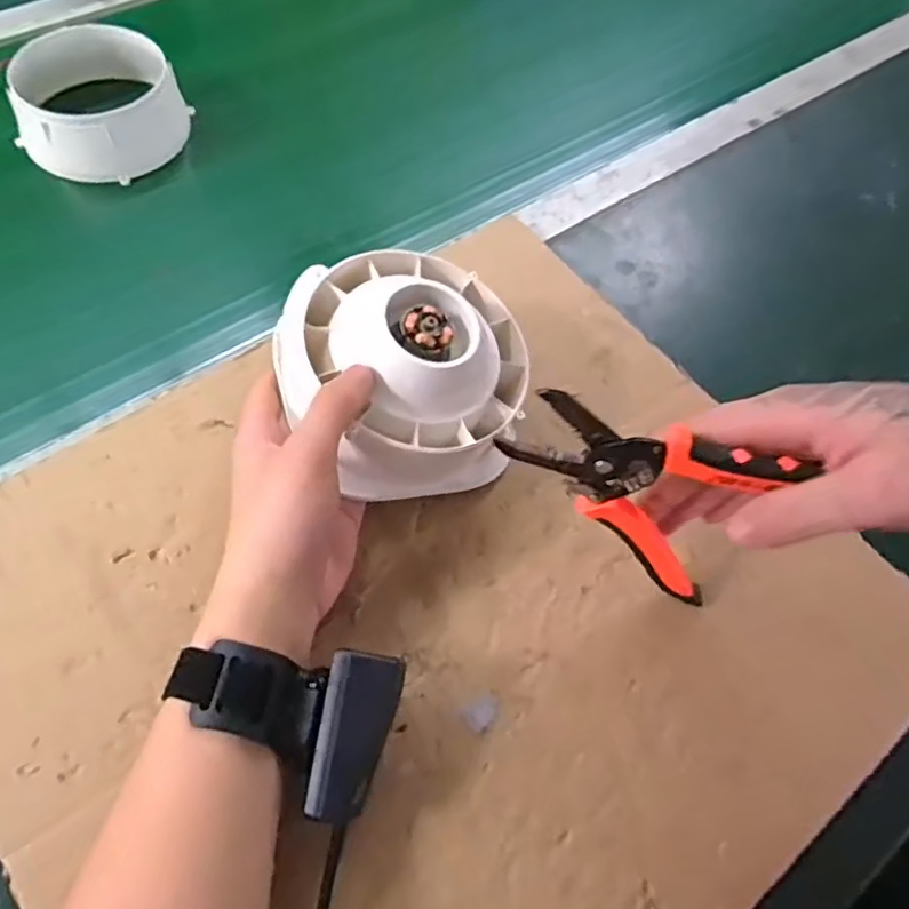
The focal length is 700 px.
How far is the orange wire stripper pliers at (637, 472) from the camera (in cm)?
34.0
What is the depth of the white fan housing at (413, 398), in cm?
39.5
